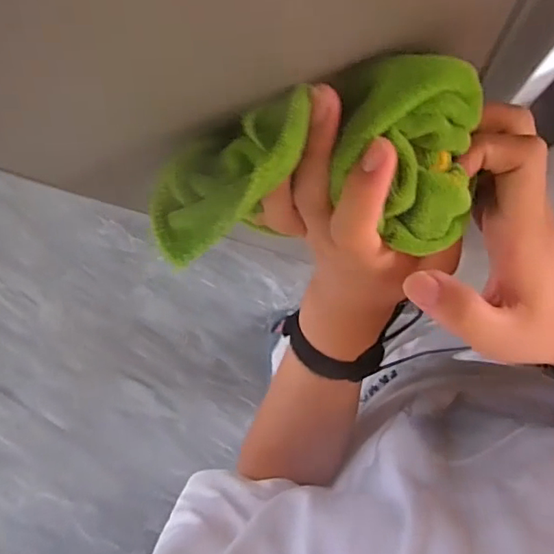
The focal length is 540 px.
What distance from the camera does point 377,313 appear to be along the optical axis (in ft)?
1.217

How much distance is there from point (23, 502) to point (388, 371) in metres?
1.362

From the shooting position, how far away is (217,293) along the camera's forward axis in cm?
136.5

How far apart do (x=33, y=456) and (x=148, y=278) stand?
59.3 centimetres

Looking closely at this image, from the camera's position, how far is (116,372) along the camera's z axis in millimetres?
1450

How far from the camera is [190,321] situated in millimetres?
1393

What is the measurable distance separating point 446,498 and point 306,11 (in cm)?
58.1

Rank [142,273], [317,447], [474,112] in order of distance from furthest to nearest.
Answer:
[142,273] → [317,447] → [474,112]

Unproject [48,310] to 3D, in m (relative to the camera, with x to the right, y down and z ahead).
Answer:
(-0.629, 0.093, 1.480)

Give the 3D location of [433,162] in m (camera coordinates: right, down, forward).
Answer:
(0.072, -0.052, 0.246)

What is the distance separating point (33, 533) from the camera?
1.476 m

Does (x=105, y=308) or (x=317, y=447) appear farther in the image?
(x=105, y=308)

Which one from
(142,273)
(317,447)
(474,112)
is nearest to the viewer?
(474,112)

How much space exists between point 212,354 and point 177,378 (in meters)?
0.115

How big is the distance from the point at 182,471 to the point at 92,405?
31.0cm

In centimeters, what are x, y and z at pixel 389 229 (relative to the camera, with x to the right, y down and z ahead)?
(5.3, -2.3, 25.6)

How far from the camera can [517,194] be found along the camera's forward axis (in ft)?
0.835

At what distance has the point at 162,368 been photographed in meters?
1.418

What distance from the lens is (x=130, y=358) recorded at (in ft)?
4.713

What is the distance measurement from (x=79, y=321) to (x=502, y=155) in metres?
1.382

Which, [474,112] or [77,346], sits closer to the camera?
[474,112]

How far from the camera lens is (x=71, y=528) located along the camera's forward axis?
1460 mm
